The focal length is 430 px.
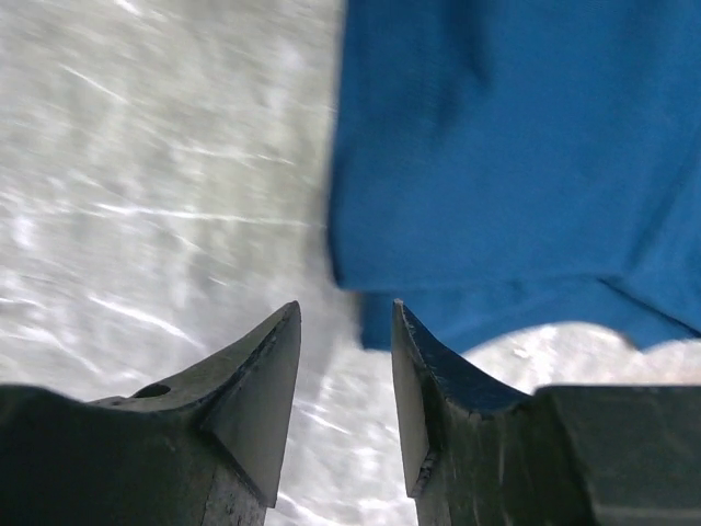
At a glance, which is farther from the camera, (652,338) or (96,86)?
(652,338)

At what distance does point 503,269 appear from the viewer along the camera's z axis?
18.7 centimetres

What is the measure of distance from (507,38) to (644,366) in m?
0.232

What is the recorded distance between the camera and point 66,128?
5.11 inches

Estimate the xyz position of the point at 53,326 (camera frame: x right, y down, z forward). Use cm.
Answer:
(-10.9, 2.3, 15.2)

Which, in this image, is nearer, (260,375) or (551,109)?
(260,375)

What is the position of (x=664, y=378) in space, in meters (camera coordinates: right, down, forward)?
(0.205, 0.079, 0.286)

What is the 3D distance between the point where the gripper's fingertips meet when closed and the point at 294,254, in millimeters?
35

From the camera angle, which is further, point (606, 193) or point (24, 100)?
point (606, 193)

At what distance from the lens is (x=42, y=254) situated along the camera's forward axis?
0.465 ft

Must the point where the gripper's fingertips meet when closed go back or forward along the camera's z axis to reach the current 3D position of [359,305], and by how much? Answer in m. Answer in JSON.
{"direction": "forward", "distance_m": 0.039}

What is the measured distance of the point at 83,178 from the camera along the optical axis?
5.37 inches

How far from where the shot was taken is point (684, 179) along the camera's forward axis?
0.202 m

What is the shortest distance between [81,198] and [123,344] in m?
0.057

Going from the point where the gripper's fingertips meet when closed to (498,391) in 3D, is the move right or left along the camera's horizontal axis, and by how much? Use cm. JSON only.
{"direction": "right", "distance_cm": 3.0}

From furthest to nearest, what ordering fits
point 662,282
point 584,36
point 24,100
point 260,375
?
1. point 662,282
2. point 584,36
3. point 24,100
4. point 260,375

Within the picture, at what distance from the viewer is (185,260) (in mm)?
157

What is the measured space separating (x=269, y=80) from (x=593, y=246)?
156mm

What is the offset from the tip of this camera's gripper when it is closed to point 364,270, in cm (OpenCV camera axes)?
(0.7, -1.5, 2.0)

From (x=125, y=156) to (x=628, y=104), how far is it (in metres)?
0.186

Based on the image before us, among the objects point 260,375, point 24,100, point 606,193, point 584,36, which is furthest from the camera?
point 606,193

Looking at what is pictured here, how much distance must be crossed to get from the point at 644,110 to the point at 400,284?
0.391ft

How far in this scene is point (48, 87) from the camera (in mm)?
124

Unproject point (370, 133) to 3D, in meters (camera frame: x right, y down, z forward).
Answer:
(0.004, -0.045, 0.152)

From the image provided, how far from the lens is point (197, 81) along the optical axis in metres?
0.135

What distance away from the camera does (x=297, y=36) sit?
0.139 m

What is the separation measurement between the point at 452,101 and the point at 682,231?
0.153 metres
